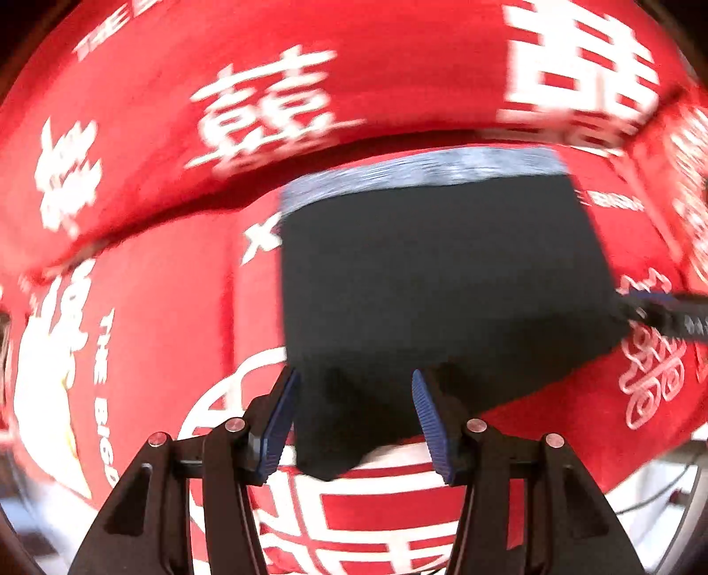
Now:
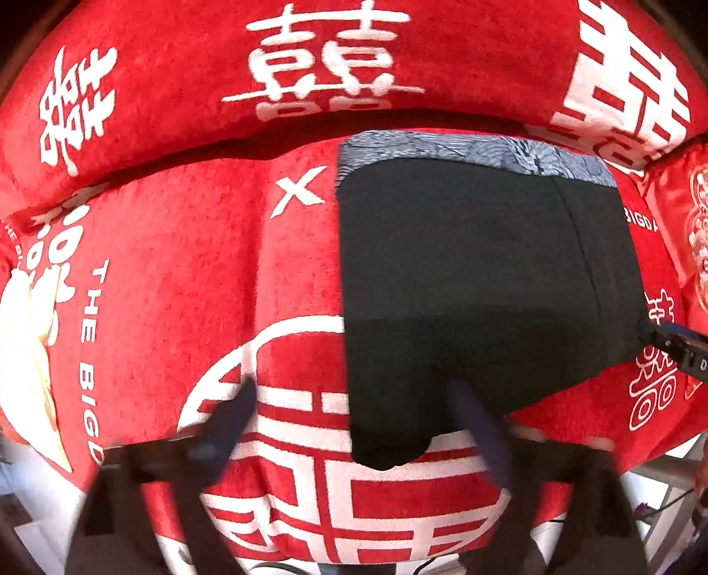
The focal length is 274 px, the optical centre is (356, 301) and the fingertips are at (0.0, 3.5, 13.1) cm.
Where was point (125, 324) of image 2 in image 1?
[130, 365]
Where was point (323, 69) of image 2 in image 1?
[265, 122]
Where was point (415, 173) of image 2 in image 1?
[337, 210]
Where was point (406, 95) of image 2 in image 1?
[346, 130]
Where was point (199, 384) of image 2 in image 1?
[192, 412]
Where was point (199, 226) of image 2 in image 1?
[185, 277]
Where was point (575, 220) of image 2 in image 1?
[520, 218]
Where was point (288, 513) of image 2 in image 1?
[273, 526]
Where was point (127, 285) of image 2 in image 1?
[129, 330]
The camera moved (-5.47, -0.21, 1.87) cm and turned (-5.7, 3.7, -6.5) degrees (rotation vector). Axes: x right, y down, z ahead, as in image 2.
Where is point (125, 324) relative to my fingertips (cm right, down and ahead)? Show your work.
Same point in image 1: (130, 365)
Lens distortion: too large to triangulate
Depth by eye ≈ 20.6 cm
Right of the camera ≈ -23.6 cm
Down from the camera ≈ 2.4 cm
Offset = (right, down, depth) - fingertips = (-23.6, 2.4, 20.6) - (0.0, 3.5, 13.1) = (-23.6, -1.1, 7.5) cm
Between the fingers? no
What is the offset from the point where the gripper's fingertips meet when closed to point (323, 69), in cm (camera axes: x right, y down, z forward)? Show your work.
Same point in image 1: (265, 122)
Lens distortion: too large to triangulate
Depth by eye ≈ 18.8 cm
Right of the camera ≈ -3.1 cm
Down from the camera ≈ -21.9 cm
Offset = (right, down, depth) - fingertips = (-3.1, -21.9, 18.8) - (0.0, 3.5, 13.1) = (-3.1, -25.4, 5.7) cm
Between the fingers? no
